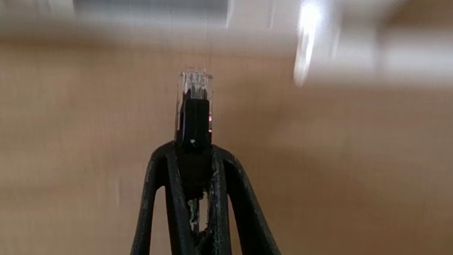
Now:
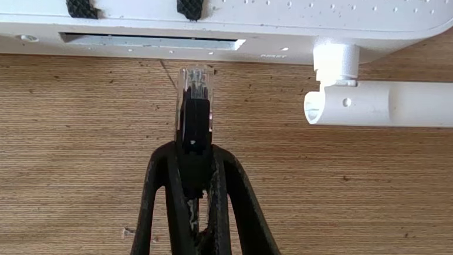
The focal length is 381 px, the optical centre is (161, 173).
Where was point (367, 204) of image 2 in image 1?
[375, 175]
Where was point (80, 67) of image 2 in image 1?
[86, 46]
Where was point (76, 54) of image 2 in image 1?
[83, 35]
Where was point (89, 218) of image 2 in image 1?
[83, 179]
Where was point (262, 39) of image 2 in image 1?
out of view
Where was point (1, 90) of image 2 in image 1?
[10, 62]
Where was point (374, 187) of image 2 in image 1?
[379, 159]
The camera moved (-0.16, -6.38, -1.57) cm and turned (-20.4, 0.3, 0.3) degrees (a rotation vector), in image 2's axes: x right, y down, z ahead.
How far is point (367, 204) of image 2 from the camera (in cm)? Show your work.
Same point in image 1: (375, 175)
Lens distortion: small
Without the rotation = (375, 175) rotated by (20.4, -0.3, -0.3) degrees = (386, 33)
Disparity in y = 33 − 204 = -171 px
Pixels from centre = 33 − 173 = -140 px
Depth = (focal length × move down − pixels from centre × move ahead) ÷ disparity = (381 × (-6.38) − (-140) × (-1.57)) ÷ (-171) = (-2430.78 − 219.8) ÷ (-171) = -2650.58 ÷ (-171) = 15.5 cm
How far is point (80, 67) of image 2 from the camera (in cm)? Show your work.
Same point in image 1: (86, 46)
Lens distortion: small
Without the rotation = (86, 46) rotated by (20.4, -0.3, -0.3) degrees = (66, -133)
Disparity in y = -133 − 67 = -200 px
Pixels from centre = -133 − 173 = -306 px
Depth = (focal length × move down − pixels from centre × move ahead) ÷ disparity = (381 × (-6.38) − (-306) × (-1.57)) ÷ (-200) = (-2430.78 − 480.42) ÷ (-200) = -2911.2 ÷ (-200) = 14.6 cm
